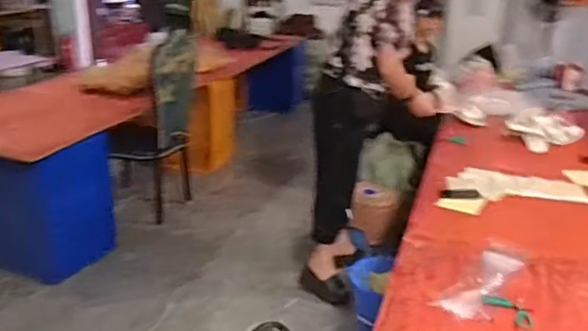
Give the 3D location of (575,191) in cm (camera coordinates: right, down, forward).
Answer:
(115.3, 10.6, 239.5)

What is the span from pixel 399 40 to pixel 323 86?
13.99 inches

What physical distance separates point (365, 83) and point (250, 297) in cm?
103.8

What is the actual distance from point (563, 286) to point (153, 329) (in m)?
1.480

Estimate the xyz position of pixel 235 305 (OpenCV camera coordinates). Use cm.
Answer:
(-25.2, 60.3, 249.3)

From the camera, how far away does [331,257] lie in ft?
8.428

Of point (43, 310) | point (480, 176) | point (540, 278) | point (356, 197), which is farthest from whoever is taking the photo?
point (356, 197)

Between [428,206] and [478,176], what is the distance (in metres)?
0.300

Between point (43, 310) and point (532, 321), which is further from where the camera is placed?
point (43, 310)

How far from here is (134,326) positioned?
2267mm

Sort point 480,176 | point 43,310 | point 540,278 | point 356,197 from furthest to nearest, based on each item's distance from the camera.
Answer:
point 356,197
point 480,176
point 43,310
point 540,278

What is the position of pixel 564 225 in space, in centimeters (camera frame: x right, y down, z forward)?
(100.8, 22.4, 217.9)

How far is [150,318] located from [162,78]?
120.2cm

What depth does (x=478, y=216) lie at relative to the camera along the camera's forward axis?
7.413 ft

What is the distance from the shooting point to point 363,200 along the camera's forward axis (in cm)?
288.5

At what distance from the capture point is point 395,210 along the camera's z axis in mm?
2849

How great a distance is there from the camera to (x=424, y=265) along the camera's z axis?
1798 millimetres

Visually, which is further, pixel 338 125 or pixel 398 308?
pixel 338 125

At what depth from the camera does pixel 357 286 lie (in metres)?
2.280

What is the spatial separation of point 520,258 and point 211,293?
1259 millimetres

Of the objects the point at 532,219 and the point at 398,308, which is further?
the point at 532,219

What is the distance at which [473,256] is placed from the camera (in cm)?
186.7

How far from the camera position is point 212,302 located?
245.2 centimetres
